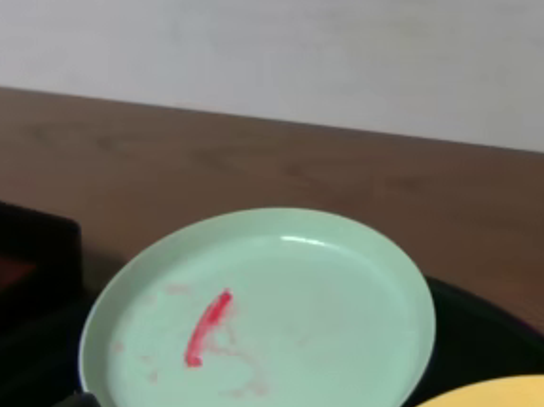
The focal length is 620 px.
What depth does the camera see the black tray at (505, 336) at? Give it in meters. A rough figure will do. 0.32 m, roughly.
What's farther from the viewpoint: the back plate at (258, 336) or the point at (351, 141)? It's the point at (351, 141).
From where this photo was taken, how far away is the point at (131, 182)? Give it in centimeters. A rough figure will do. 56 cm, roughly.
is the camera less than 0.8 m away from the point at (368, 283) Yes.
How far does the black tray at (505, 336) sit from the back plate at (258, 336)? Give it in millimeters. approx 138 mm
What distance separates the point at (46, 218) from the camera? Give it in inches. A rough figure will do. Roughly 17 in.
